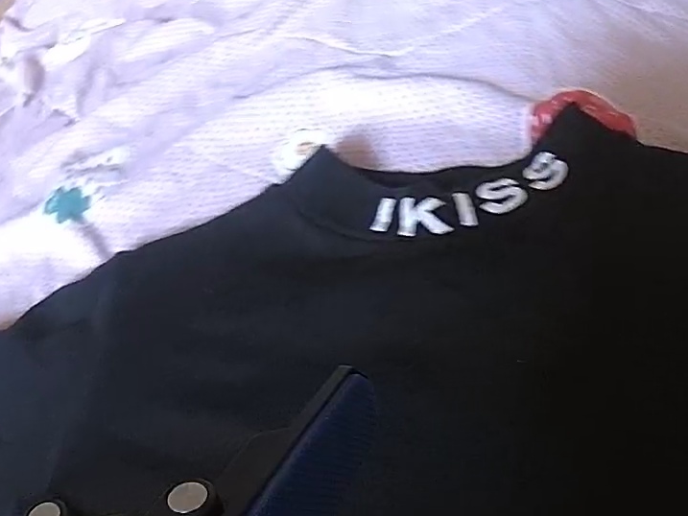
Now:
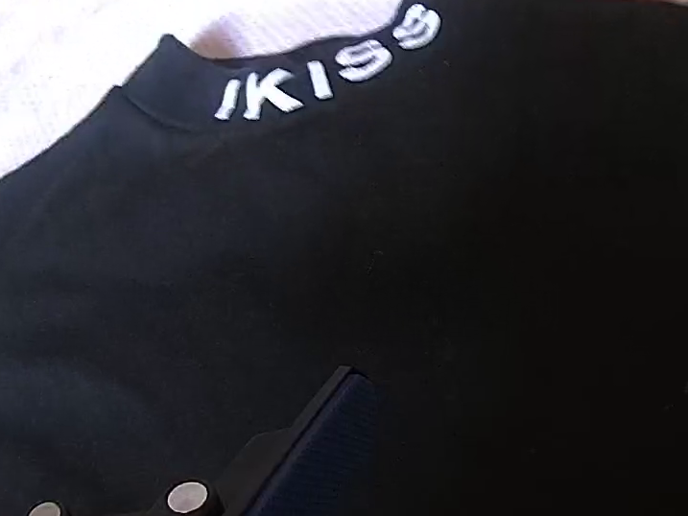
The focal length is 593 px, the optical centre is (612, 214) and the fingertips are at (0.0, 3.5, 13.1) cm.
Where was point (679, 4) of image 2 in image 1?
out of view
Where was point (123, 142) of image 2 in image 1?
[281, 235]
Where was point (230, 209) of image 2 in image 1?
[392, 312]
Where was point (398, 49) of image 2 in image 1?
[530, 189]
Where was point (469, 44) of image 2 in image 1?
[590, 192]
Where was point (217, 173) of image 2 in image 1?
[377, 278]
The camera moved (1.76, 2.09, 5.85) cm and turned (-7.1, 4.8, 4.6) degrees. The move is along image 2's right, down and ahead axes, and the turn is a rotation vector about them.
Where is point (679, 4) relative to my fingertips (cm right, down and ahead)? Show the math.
Same point in image 1: out of view, so can't triangulate
Depth: about 22.9 cm
Right of the camera: about 2.7 cm
Down from the camera: about -8.5 cm
Offset = (right, down, depth) - fingertips = (2.7, -8.5, 22.9) - (0.0, 3.5, 13.1) = (2.7, -12.0, 9.8) cm
Between the fingers? no
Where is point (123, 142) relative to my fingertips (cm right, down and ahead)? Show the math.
Same point in image 1: (281, 235)
Lens distortion: too large to triangulate
Depth: about 16.7 cm
Right of the camera: about -18.6 cm
Down from the camera: about -2.7 cm
Offset = (right, down, depth) - fingertips = (-18.6, -2.7, 16.7) - (0.0, 3.5, 13.1) = (-18.6, -6.2, 3.6) cm
Between the fingers? no
